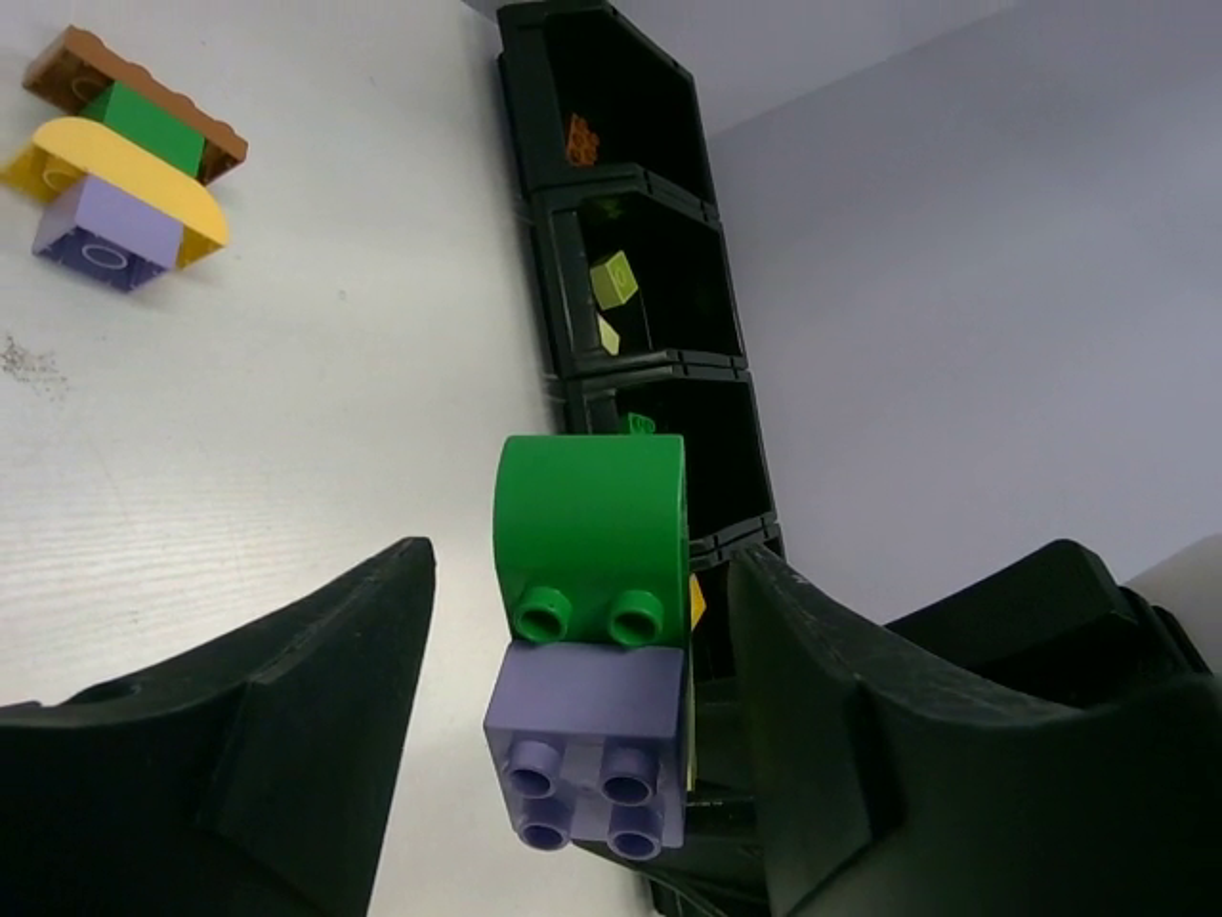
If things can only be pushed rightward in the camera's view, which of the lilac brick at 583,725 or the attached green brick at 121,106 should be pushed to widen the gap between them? the lilac brick
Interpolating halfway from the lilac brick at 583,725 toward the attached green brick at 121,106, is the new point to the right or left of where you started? left
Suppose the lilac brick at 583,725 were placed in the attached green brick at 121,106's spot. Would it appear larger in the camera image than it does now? no
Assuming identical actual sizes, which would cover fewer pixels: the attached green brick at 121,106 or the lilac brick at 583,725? the attached green brick
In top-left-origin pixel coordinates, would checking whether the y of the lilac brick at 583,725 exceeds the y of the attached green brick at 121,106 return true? yes
